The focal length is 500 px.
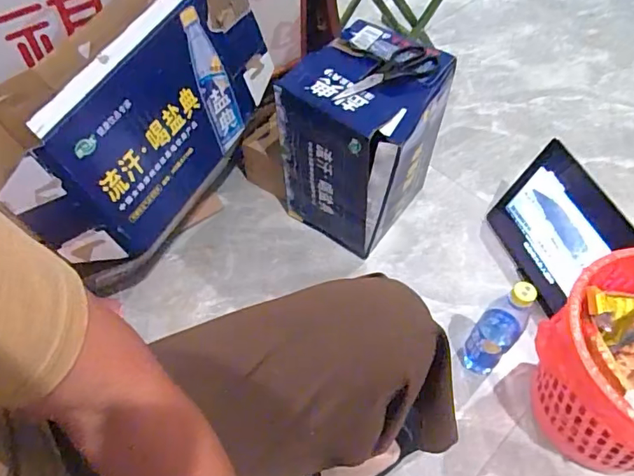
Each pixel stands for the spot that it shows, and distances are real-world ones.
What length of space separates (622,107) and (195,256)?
1175 mm

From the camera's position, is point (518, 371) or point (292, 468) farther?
point (518, 371)

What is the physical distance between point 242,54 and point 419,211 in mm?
482

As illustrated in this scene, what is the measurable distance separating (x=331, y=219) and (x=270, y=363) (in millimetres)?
604

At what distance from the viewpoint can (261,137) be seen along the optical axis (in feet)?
3.36

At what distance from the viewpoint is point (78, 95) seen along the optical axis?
2.226 feet

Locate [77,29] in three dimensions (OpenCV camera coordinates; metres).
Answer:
(-0.341, -0.297, 0.709)

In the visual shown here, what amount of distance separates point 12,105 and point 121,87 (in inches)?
5.55

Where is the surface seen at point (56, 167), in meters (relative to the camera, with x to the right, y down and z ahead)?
(-0.336, -0.091, 0.644)

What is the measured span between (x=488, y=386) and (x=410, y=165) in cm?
40.1

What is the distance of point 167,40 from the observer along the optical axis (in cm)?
76.1

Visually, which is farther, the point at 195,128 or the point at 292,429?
the point at 195,128

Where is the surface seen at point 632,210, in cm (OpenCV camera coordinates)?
(67.7, -5.9, 106.9)

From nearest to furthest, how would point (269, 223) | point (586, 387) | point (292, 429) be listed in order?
point (292, 429), point (586, 387), point (269, 223)

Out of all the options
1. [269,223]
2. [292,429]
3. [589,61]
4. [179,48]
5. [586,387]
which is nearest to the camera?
[292,429]

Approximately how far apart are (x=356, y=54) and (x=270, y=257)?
0.42m

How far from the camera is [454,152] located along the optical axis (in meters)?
1.19

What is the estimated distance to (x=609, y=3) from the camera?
1649mm

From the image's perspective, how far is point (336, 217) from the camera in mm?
941

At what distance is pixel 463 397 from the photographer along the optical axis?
0.84 metres

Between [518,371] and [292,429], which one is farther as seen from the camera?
[518,371]

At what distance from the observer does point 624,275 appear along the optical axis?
72.6 cm

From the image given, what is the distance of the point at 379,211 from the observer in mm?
853
